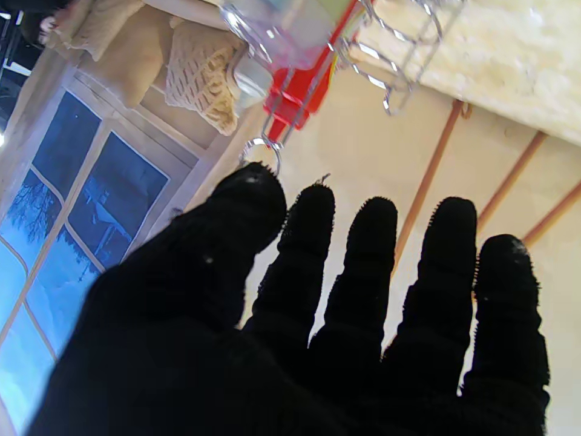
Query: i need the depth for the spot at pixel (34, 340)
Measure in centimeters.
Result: It's roughly 74.4 centimeters from the lens.
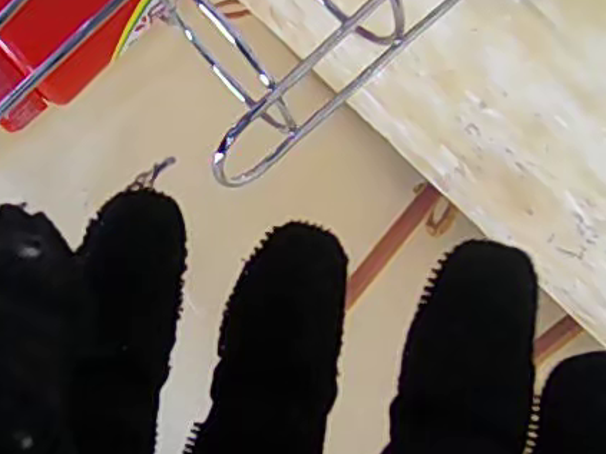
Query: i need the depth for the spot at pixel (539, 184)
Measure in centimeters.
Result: It's roughly 32.6 centimeters from the lens.
